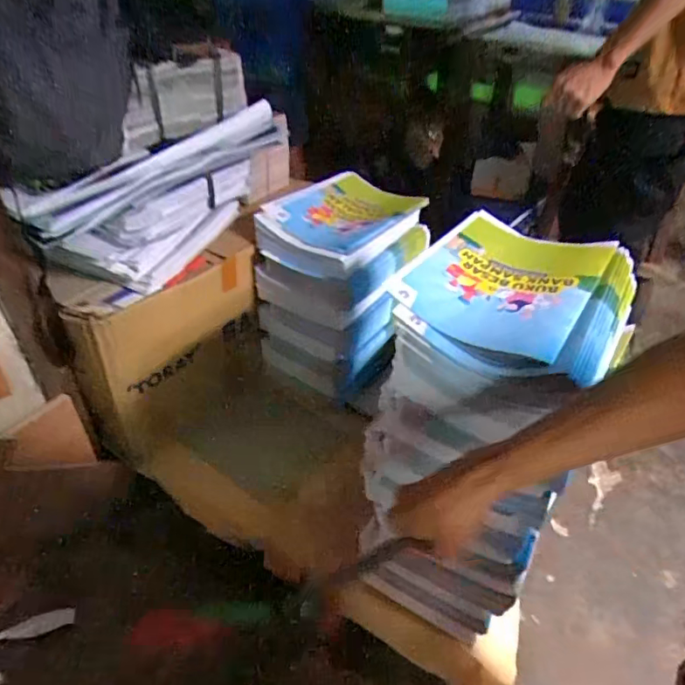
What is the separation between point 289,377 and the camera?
4.244 ft

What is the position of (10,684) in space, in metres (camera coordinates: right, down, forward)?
(-0.586, 0.604, 0.920)

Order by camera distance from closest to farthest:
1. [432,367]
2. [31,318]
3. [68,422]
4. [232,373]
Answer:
[432,367], [31,318], [68,422], [232,373]

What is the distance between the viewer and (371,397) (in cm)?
134.3

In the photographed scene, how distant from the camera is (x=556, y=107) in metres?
0.98

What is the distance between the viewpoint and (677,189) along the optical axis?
4.091 ft

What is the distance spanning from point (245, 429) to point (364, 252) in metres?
0.51

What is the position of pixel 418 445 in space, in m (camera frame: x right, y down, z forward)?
(0.100, 0.134, 0.682)

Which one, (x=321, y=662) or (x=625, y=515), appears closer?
(x=321, y=662)

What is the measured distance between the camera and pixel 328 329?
3.881ft

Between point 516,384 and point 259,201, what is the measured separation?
881 mm

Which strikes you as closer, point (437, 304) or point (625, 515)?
point (437, 304)

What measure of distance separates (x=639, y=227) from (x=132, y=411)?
1.29 metres

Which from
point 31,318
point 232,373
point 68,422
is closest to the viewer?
point 31,318

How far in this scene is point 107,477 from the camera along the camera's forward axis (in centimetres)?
108.7

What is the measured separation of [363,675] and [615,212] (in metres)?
1.16

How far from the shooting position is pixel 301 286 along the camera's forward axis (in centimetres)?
113.1

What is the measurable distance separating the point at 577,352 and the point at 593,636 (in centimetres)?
73.9

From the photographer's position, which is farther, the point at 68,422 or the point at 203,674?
the point at 68,422

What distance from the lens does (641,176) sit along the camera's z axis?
1.19 metres

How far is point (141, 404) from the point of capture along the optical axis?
42.48 inches

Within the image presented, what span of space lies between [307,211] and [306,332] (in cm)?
27.4

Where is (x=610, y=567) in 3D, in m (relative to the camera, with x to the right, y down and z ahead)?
(0.592, 0.497, 1.151)
